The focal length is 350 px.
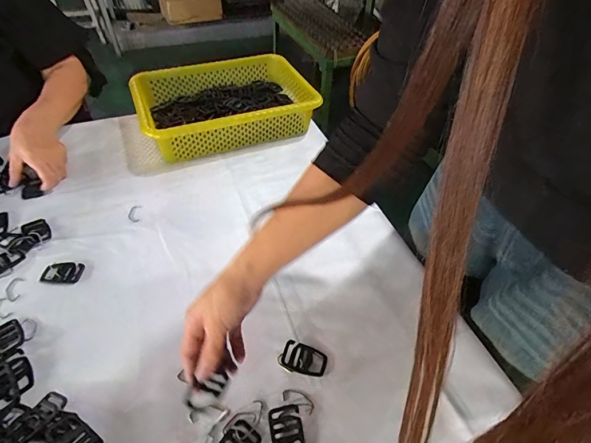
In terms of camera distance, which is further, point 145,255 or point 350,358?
point 145,255

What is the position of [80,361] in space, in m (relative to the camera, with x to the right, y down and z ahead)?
(-0.262, 0.171, 0.427)

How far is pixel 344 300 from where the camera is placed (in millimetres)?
500

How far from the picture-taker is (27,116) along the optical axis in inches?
24.60

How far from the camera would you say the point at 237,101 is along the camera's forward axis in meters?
0.773

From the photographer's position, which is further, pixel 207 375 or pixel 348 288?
pixel 348 288

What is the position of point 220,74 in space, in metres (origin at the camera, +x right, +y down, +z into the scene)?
(-0.174, -0.344, 0.818)

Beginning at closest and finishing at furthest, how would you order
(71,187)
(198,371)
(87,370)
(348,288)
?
(198,371), (87,370), (348,288), (71,187)

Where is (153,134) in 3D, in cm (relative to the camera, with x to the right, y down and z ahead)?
(-25.0, -15.3, 61.7)

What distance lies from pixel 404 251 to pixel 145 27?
2642mm

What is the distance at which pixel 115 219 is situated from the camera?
58.3cm

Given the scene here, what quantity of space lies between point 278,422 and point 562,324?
1.086 ft

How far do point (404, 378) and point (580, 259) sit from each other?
227 millimetres

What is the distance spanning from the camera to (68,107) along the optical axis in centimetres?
72.2

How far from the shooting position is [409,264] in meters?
0.527

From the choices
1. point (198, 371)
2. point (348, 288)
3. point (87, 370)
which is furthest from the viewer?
point (348, 288)

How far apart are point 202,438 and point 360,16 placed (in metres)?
2.225

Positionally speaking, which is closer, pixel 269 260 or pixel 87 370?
pixel 269 260

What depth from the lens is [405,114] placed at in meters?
0.215

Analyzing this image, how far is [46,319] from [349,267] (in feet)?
1.375

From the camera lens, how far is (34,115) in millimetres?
633

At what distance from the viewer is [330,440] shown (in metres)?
0.379

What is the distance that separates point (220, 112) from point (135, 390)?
22.03 inches
